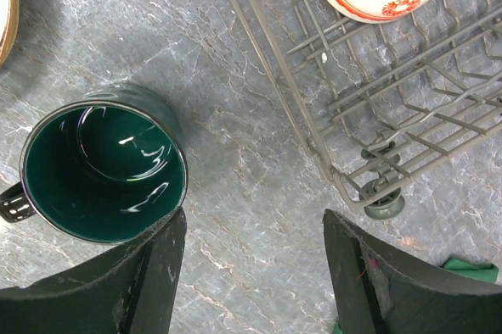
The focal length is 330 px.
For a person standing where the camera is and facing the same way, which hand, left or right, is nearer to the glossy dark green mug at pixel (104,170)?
left

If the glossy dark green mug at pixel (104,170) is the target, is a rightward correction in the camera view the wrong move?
yes

